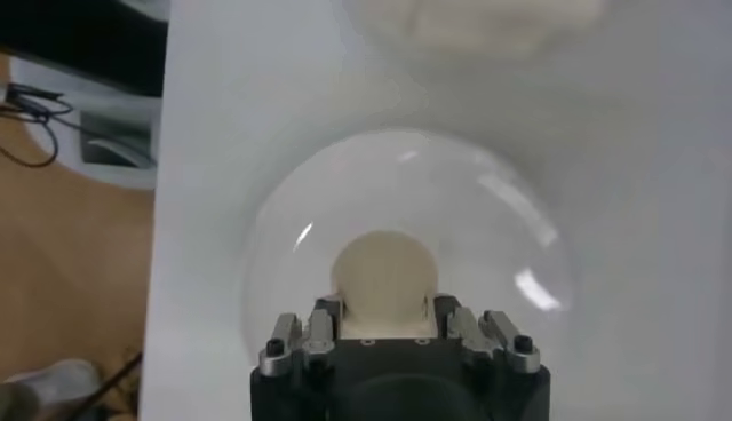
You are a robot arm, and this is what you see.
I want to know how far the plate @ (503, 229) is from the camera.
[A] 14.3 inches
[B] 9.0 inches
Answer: A
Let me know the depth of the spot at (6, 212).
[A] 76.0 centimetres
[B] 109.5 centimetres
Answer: B
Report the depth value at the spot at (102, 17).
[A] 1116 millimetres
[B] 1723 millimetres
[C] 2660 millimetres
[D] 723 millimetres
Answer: D
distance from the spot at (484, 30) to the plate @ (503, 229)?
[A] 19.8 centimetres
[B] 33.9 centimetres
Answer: A
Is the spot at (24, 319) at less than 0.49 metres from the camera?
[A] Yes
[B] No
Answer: B
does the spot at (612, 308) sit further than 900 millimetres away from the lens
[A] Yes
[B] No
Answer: B
